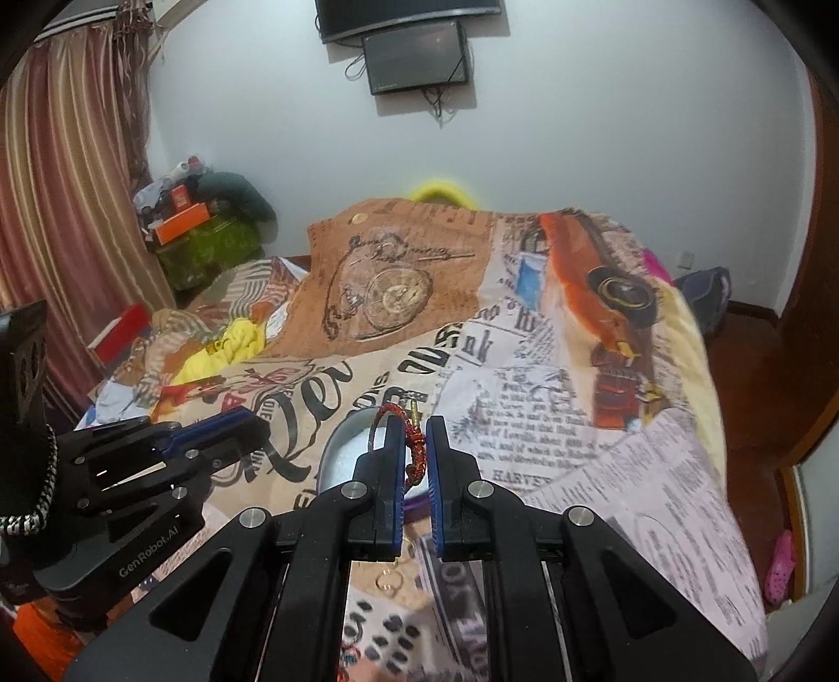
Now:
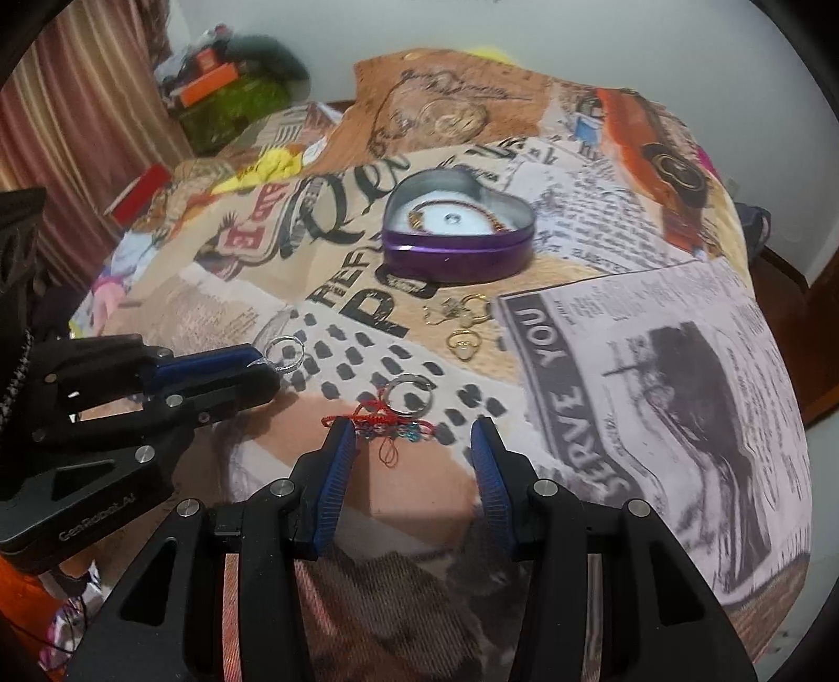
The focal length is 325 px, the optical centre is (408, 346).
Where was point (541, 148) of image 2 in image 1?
[477, 333]
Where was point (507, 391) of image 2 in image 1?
[422, 619]
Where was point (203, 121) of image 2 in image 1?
[178, 260]
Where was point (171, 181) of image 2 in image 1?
[150, 328]
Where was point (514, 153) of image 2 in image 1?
[447, 356]
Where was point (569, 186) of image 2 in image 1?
[496, 391]
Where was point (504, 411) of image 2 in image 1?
[419, 634]
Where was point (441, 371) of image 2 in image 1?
[370, 607]
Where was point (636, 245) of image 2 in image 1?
[561, 445]
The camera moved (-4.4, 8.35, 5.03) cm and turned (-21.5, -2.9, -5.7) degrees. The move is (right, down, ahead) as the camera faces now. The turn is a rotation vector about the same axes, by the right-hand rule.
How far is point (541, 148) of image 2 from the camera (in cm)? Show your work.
In image 1: (477, 333)
Lens distortion: too large to triangulate
Depth ≈ 30.2 cm
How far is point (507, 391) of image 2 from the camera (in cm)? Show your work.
In image 1: (422, 619)
Lens distortion: too large to triangulate
Depth ≈ 15.1 cm
